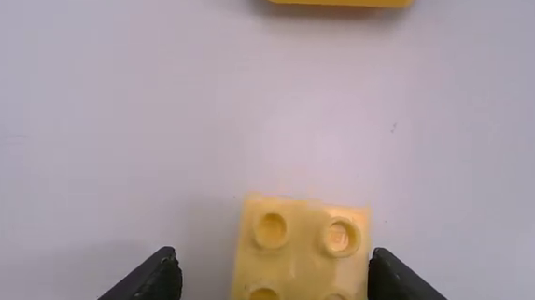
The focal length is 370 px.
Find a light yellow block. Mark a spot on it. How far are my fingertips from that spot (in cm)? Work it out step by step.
Where the fingertips would meet: at (272, 268), depth ≈ 9.5 cm
Light yellow block: at (298, 291), depth ≈ 8.5 cm
Forward = object depth - fingertip depth = 8.5 - 9.5 = -1.0 cm
Right of the fingertips ≈ 0.6 cm
Down from the fingertips ≈ 0.2 cm
Distance = √(forward² + right² + down²) = √((-1.0)² + 0.6² + 0.2²) = 1.2 cm
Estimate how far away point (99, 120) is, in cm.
11.7
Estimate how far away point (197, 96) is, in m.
0.120
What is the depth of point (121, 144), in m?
0.115
